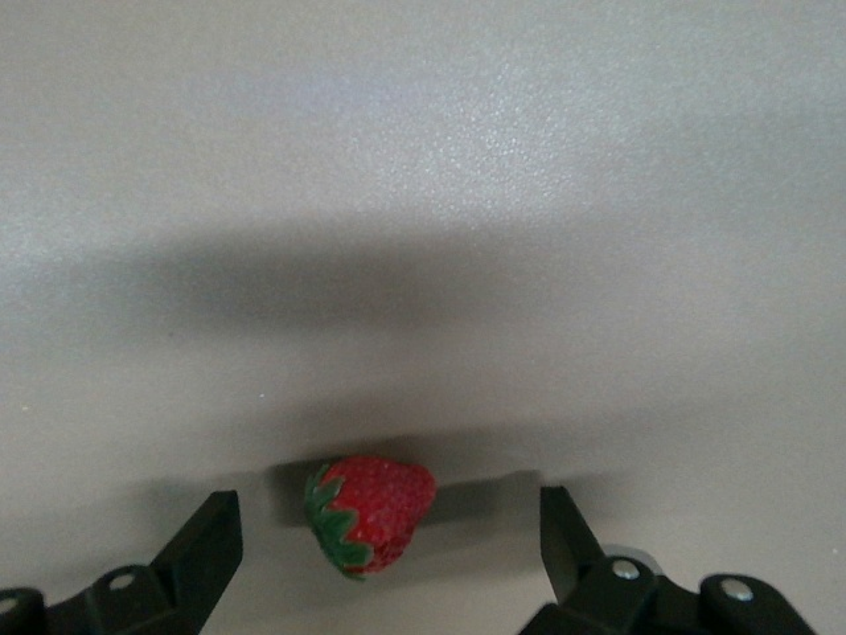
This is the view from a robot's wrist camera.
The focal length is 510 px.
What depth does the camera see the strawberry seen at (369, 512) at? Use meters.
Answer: The strawberry seen at (369, 512) lies at roughly 0.132 m from the camera.
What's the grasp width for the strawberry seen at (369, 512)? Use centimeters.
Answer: The strawberry seen at (369, 512) measures 3.3 cm across.
